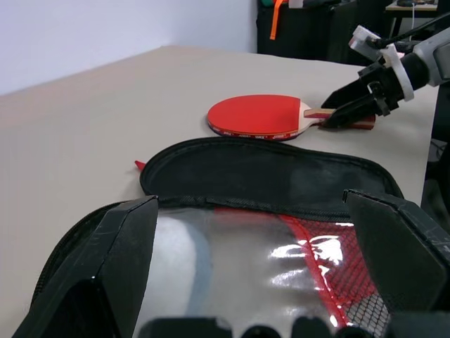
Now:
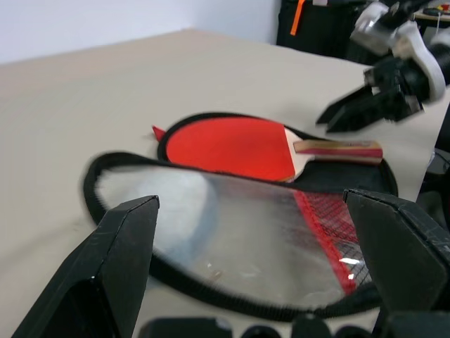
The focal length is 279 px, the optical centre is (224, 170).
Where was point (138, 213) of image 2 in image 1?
on the gripper
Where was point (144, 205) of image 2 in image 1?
on the gripper
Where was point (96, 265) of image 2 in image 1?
on the gripper
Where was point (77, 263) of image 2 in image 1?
on the gripper
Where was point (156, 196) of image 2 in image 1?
on the gripper
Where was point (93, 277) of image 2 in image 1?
on the gripper
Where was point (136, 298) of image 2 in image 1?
on the gripper
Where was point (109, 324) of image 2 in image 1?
on the gripper
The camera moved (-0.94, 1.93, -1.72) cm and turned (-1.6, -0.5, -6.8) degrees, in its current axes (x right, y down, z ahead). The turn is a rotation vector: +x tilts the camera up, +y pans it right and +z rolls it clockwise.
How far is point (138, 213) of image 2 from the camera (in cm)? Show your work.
In image 1: it moves with the camera, so can't triangulate
Estimated depth ≈ 8.4 cm
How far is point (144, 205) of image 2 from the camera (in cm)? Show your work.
In image 1: it moves with the camera, so can't triangulate
Estimated depth ≈ 9.0 cm
